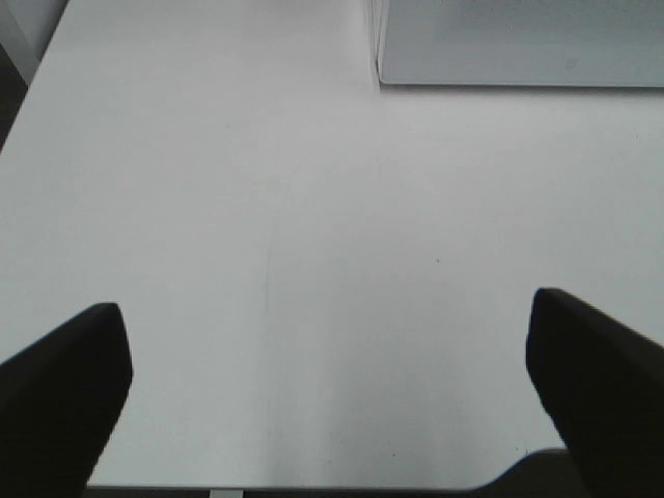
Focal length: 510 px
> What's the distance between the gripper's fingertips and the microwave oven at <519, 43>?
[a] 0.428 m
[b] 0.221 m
[a]
